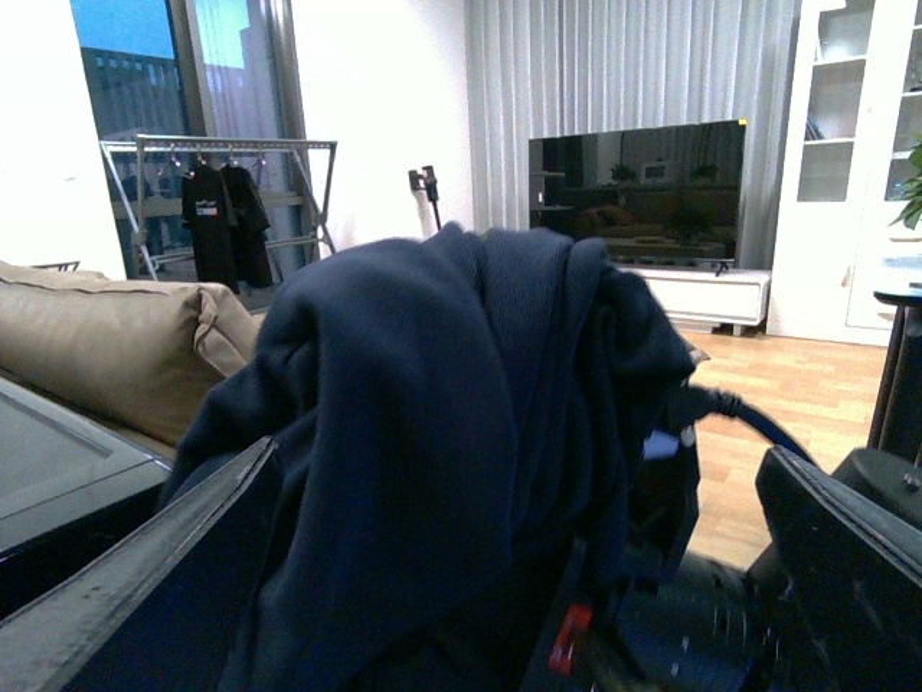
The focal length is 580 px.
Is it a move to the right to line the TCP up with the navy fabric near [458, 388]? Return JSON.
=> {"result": false}
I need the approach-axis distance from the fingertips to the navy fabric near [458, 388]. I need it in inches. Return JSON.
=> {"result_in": 1.3}
